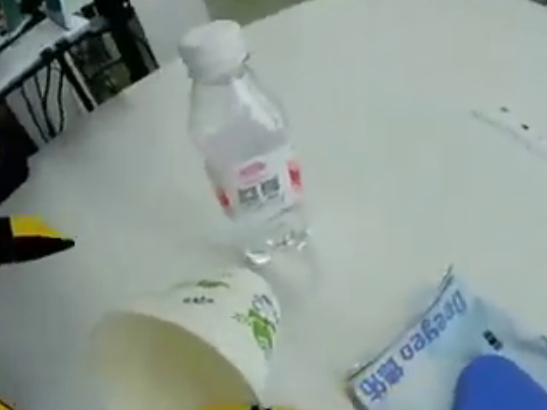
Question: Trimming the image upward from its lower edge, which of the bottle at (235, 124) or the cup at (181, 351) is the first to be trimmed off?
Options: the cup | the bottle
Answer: the cup

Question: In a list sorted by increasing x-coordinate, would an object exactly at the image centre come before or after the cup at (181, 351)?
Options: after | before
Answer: after

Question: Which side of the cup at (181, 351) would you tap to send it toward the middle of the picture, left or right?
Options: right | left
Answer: left

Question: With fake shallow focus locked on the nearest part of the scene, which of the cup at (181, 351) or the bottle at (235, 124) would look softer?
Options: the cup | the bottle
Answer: the bottle

